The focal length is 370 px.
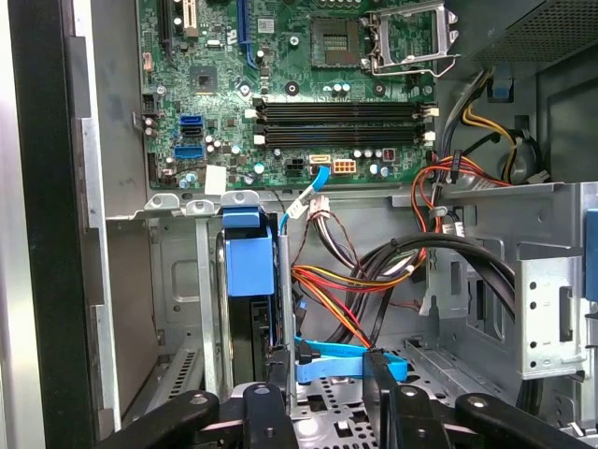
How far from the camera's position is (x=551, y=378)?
0.20 m

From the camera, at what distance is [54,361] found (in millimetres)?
146

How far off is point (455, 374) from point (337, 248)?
13.3 centimetres

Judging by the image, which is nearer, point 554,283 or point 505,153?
point 554,283

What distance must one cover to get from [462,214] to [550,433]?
0.762ft

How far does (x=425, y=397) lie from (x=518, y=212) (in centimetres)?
17.2

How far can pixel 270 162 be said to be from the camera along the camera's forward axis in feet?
1.02

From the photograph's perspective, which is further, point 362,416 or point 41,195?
point 362,416

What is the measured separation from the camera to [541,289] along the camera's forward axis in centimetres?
18.5

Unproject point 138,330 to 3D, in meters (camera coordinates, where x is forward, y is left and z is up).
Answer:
(0.259, 0.113, -0.072)

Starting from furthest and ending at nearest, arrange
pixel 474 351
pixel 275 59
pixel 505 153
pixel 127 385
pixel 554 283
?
pixel 505 153 → pixel 275 59 → pixel 474 351 → pixel 127 385 → pixel 554 283

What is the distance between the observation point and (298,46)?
31.1 cm

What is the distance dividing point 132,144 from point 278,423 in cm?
24.5

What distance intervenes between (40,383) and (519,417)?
16.8cm

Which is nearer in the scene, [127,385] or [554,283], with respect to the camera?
[554,283]

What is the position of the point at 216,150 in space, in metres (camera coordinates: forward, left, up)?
(0.304, 0.068, 0.065)

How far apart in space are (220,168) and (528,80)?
30.3 centimetres

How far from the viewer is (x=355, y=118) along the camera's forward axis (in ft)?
1.03

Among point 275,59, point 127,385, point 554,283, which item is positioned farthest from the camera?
point 275,59

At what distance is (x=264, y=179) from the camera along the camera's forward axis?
12.25 inches

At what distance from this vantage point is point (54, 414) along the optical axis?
5.79 inches

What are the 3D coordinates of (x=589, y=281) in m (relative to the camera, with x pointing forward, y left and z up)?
(0.185, -0.147, -0.026)

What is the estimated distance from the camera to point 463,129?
34.2 centimetres
